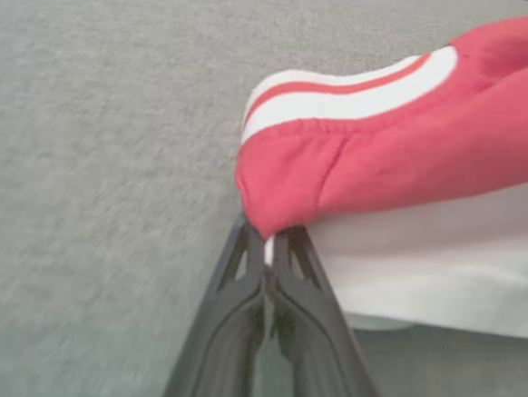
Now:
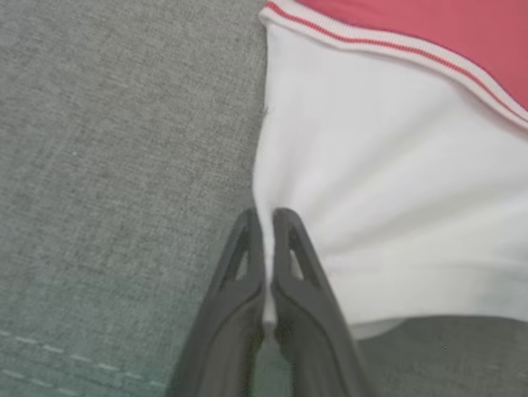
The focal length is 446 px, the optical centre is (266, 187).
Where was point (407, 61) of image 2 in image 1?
out of view
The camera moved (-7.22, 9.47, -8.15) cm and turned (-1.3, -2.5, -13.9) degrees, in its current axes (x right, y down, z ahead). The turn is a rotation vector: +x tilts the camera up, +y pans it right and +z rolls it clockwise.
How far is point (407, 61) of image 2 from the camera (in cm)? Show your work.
Match in image 1: out of view, so can't triangulate
Depth ≈ 17.0 cm
